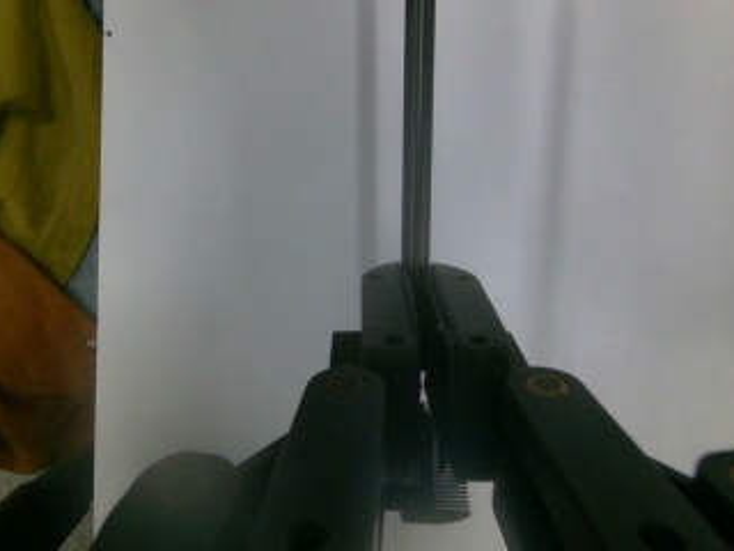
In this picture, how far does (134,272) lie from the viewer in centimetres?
18.1

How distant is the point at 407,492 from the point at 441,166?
112 mm

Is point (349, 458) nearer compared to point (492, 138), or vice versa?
point (349, 458)

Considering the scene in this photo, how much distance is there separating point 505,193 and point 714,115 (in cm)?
6.8

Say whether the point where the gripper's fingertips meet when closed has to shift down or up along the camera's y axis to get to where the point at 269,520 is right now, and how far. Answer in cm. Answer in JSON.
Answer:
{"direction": "down", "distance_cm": 1.7}

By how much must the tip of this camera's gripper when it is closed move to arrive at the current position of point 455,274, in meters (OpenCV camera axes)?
(0.007, -0.006, -0.017)

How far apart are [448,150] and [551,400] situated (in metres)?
0.115

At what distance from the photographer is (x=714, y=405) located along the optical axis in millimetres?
161

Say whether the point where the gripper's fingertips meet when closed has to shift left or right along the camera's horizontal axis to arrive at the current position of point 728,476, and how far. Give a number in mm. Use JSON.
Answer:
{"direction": "right", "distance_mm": 30}

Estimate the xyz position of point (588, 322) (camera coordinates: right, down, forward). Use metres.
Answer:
(0.073, 0.015, 0.163)

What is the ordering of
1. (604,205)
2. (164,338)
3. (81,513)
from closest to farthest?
1. (604,205)
2. (164,338)
3. (81,513)

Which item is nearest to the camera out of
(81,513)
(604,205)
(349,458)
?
(349,458)

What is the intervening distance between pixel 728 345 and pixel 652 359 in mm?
24

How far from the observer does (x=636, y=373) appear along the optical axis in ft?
0.534

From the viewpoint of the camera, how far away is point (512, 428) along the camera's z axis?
0.067 m

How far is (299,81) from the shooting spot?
6.61 inches

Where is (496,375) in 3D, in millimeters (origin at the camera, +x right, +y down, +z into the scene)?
(19, 15, 73)

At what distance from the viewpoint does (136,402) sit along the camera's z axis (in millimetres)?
186

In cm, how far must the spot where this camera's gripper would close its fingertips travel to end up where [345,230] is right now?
6.4

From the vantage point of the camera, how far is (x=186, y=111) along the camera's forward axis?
0.173 metres

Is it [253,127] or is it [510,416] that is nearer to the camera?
[510,416]

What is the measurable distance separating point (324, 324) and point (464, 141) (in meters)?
0.078

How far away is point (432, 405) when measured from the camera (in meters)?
0.084

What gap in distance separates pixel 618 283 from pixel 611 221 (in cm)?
2.0

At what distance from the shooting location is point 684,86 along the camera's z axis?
0.153m

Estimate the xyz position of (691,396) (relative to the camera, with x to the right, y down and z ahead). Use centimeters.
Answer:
(10.6, 3.9, 16.1)

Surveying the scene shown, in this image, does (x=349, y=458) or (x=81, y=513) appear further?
(x=81, y=513)
